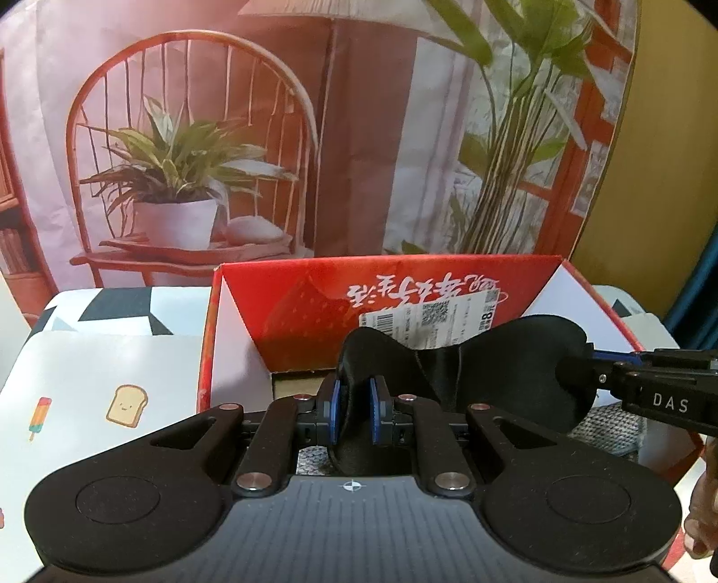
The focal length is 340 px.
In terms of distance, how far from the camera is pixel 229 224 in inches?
18.34

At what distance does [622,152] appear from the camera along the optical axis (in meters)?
0.404

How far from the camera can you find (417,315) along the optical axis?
0.268m

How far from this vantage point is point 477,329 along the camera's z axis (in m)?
0.297

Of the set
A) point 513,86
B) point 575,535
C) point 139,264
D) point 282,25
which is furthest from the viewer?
point 139,264

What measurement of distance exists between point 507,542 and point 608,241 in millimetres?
679

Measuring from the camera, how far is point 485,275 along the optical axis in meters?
0.259

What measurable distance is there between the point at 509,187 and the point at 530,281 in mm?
264

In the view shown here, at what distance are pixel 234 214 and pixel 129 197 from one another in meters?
0.173

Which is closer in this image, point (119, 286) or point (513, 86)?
point (513, 86)

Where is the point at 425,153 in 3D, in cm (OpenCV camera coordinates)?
(10.0, -20.5, 42.8)

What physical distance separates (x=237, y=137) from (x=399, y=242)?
11.47 inches

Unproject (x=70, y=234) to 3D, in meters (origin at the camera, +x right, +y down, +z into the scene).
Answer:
(-0.491, -0.114, 0.419)

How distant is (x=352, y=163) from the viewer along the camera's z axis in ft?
1.411

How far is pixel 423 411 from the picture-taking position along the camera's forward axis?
0.094 m

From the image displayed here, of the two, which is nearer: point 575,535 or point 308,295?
point 575,535

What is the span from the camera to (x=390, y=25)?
0.996 feet

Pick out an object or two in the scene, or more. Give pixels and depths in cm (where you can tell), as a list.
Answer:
- black padded eye mask (493, 358)
- open red cardboard box (448, 286): 25.7 cm
- patterned cloth (111, 358): 28.0 cm
